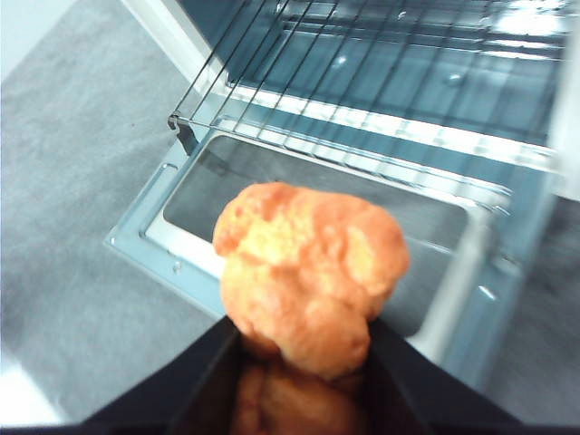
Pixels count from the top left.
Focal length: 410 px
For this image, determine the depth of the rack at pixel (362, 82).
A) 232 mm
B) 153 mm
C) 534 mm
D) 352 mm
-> D) 352 mm
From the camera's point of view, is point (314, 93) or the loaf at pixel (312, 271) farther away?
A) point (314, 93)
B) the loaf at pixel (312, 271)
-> A) point (314, 93)
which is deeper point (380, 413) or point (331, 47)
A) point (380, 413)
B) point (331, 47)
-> B) point (331, 47)
